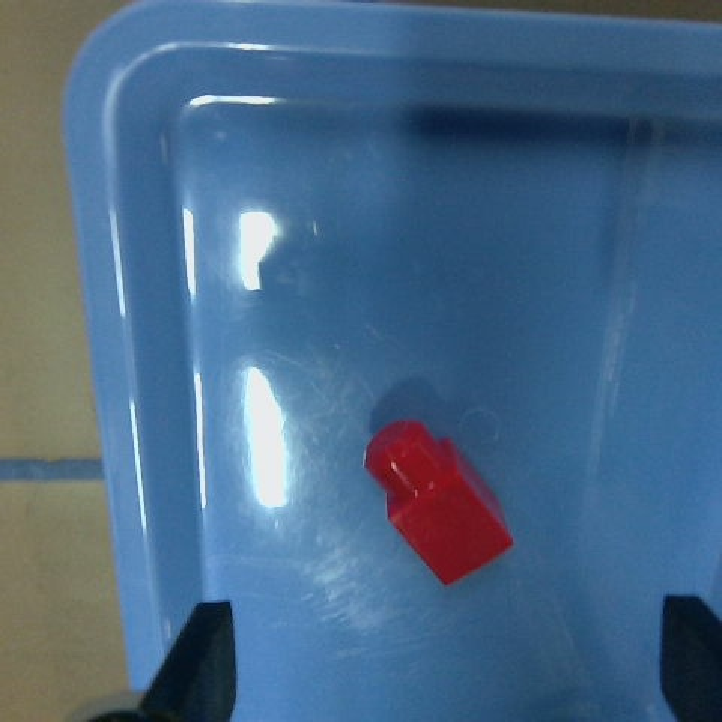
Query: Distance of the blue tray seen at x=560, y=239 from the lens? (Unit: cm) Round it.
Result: 25 centimeters
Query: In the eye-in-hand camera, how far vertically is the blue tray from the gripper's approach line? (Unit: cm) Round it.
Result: 9 centimeters up
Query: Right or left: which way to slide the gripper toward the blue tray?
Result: right
